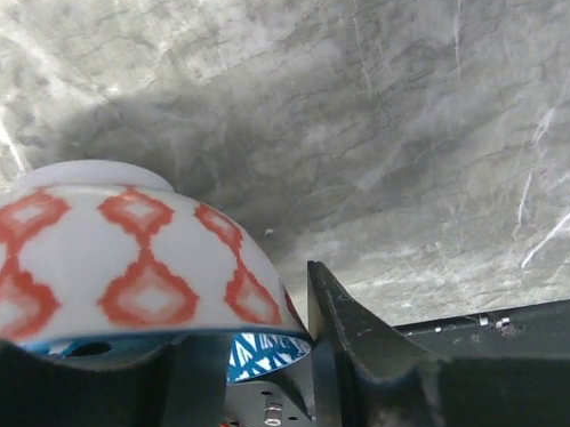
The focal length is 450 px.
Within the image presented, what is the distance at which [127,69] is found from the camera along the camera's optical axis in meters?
0.120

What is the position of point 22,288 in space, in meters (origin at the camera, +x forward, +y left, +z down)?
(0.078, 0.046, 0.013)

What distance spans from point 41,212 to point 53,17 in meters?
0.053

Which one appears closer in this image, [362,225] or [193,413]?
[193,413]

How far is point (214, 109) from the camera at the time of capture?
0.128 metres

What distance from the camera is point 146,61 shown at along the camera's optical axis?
0.118m

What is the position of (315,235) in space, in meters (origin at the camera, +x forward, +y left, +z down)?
(0.165, -0.011, 0.008)

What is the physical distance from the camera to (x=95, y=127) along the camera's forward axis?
135 mm

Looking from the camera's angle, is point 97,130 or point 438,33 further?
point 97,130

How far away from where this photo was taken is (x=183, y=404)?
0.070 m

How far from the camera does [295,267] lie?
180 mm

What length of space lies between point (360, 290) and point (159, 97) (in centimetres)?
11.3

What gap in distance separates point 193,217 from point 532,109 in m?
0.096

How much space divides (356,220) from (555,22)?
82mm

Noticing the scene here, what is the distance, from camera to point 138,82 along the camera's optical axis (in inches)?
4.84

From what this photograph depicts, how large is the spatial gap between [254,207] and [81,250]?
0.250ft

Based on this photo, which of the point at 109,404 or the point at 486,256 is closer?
the point at 109,404

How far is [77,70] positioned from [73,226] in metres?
0.054

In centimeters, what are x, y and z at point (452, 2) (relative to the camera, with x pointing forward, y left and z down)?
(10.3, -3.9, -4.9)

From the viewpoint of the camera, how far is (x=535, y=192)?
143 mm

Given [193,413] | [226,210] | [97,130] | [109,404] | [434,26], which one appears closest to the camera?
[109,404]

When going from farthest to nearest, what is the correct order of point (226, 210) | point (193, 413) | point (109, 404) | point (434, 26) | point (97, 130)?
point (226, 210)
point (97, 130)
point (434, 26)
point (193, 413)
point (109, 404)

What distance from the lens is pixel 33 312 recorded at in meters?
0.075
